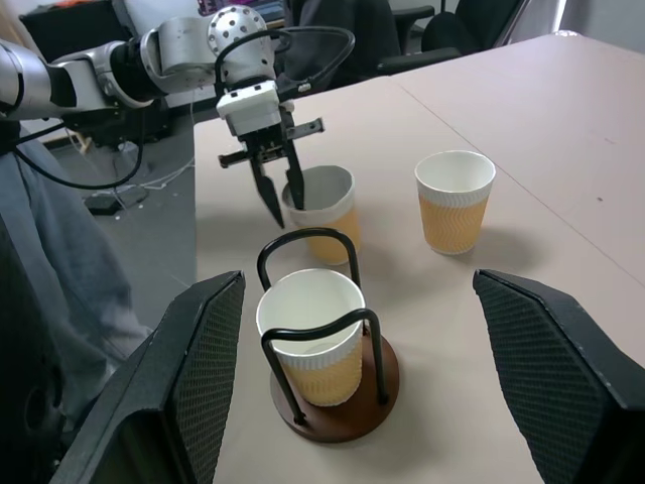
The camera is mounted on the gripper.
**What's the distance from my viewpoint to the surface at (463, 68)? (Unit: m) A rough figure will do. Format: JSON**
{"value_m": 0.79}

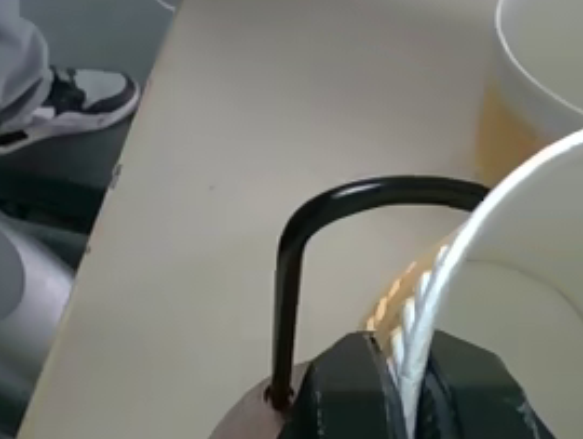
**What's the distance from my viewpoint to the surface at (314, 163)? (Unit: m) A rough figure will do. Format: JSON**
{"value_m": 0.33}

